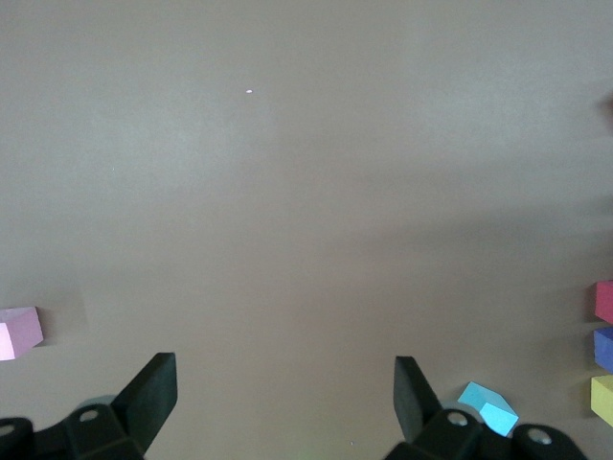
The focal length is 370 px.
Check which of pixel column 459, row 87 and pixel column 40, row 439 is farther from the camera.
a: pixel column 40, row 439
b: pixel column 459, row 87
b
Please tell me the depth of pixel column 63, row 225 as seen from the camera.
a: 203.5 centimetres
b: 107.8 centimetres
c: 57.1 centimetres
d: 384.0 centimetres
c
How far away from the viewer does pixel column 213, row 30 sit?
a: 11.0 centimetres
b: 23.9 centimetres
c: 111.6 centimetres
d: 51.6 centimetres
d
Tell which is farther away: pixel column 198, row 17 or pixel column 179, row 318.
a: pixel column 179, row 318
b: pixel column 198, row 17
a
